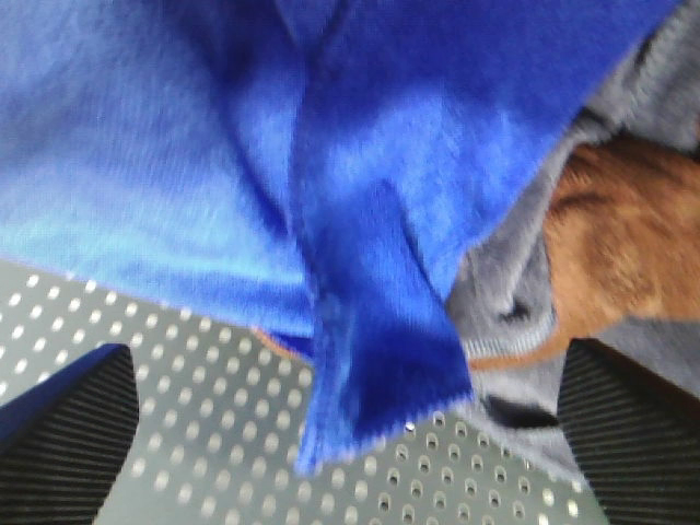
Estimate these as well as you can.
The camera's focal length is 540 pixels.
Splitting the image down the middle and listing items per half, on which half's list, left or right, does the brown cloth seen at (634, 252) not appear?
left
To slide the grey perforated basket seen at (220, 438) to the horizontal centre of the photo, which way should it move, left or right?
right
